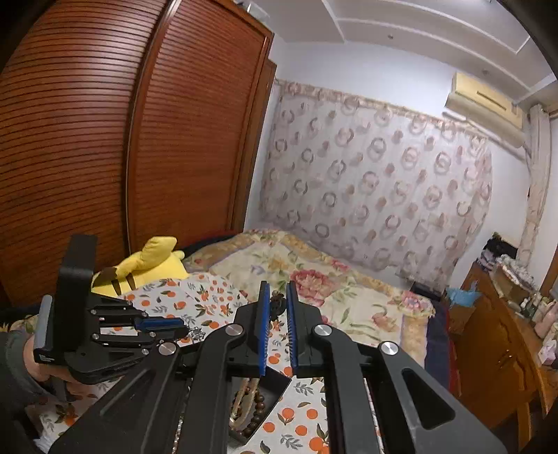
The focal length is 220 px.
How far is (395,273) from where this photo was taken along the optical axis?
188.0cm

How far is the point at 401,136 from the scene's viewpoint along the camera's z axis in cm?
155.3

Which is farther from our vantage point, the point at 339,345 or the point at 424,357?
the point at 424,357

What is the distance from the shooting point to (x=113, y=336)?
14.3 cm

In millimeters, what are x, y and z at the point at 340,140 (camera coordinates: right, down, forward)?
(598, -900, 1839)

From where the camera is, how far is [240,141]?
3.997 feet

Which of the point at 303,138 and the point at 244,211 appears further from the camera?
the point at 244,211

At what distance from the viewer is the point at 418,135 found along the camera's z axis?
57.83 inches

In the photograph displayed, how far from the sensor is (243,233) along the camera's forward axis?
4.712 ft

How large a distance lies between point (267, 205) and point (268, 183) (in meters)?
0.249

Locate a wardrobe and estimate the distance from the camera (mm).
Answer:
(105, 140), 563 mm

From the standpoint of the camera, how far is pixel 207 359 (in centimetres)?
6.2

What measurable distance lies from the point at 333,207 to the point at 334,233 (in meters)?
0.253

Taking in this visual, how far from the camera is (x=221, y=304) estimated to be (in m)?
0.727

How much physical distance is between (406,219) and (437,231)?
338mm

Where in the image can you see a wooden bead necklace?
(278,302)

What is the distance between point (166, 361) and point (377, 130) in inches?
82.94

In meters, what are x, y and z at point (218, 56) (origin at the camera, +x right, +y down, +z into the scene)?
(-0.299, -0.899, 0.771)

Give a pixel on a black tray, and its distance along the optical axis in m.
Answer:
(277, 383), 0.298 m

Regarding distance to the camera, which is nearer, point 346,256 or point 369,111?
point 369,111
